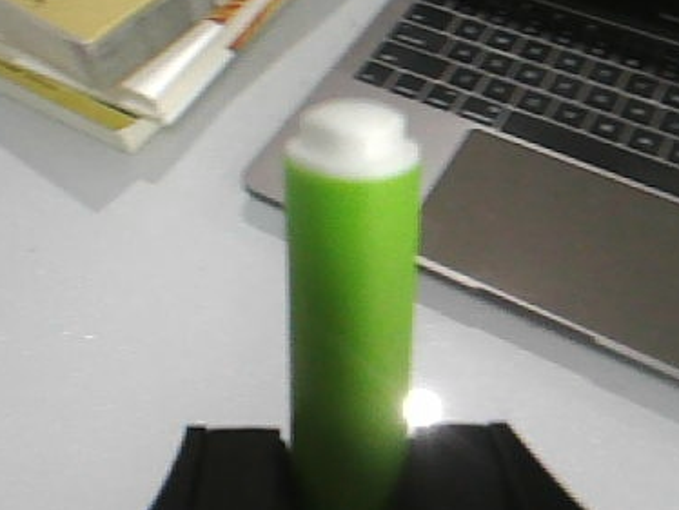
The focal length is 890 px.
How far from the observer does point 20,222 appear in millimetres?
426

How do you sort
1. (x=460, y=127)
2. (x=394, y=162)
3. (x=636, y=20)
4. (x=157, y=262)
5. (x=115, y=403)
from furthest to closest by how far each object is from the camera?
(x=636, y=20) → (x=460, y=127) → (x=157, y=262) → (x=115, y=403) → (x=394, y=162)

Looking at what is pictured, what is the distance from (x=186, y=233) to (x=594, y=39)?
0.792 feet

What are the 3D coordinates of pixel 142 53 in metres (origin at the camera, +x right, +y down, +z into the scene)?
(-0.094, -0.096, 0.426)

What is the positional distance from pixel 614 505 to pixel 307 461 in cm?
26.2

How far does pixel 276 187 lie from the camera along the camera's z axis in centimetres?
42.1

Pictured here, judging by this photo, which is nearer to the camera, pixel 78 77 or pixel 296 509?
pixel 296 509

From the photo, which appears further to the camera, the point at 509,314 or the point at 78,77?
the point at 78,77

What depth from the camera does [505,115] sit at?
0.448 metres

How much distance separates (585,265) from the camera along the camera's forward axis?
0.390 m

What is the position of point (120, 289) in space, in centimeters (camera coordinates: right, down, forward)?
(-9.8, 1.5, 40.1)

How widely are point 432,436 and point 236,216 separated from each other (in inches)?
12.63

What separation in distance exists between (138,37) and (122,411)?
17.5 centimetres

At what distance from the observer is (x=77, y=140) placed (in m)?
0.459

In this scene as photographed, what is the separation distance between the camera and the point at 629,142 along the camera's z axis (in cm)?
43.4

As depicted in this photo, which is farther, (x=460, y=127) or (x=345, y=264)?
(x=460, y=127)

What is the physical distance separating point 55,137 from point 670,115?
0.310m

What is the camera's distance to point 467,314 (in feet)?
1.269

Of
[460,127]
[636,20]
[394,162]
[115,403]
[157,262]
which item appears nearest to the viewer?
[394,162]

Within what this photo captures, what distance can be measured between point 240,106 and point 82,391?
0.574 ft

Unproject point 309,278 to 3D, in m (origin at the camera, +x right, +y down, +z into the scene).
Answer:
(-0.003, 0.003, 0.095)

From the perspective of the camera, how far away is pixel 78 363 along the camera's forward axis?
1.240 ft

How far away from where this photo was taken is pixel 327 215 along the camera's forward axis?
0.296 feet
